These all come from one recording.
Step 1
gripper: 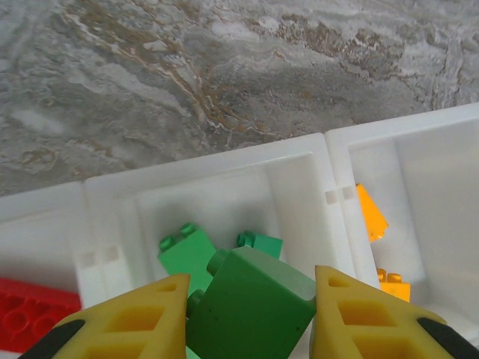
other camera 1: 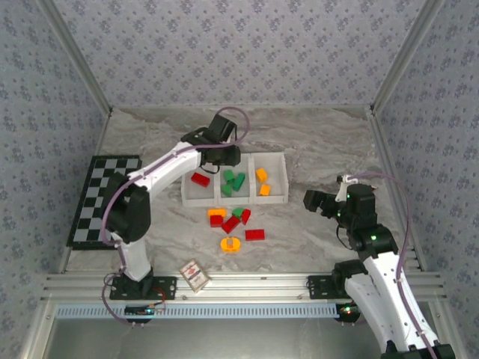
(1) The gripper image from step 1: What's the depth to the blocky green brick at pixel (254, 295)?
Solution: 7.8 cm.
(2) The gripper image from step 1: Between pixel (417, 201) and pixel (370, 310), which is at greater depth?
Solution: Pixel (417, 201).
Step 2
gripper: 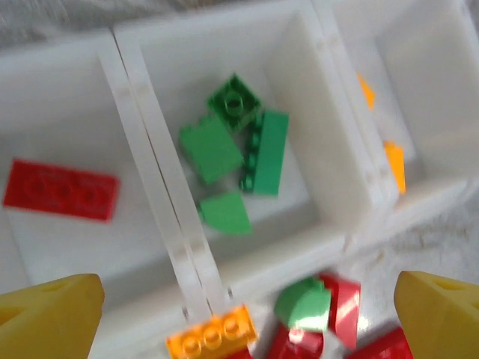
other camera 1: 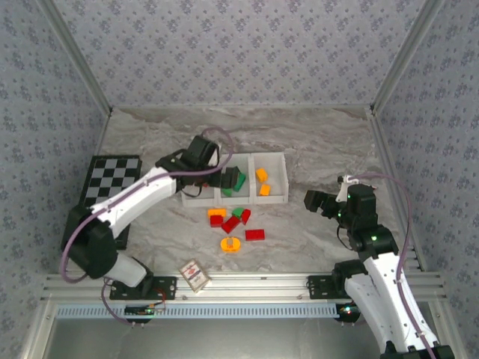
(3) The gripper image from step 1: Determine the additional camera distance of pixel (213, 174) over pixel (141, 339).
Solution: 8.6 cm.
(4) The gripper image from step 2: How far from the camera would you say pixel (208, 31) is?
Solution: 16.9 cm.
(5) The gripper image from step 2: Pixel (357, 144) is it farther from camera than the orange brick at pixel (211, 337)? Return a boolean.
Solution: False
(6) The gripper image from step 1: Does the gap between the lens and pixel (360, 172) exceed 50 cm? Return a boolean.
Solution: False
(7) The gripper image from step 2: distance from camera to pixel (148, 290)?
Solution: 21.7 cm.
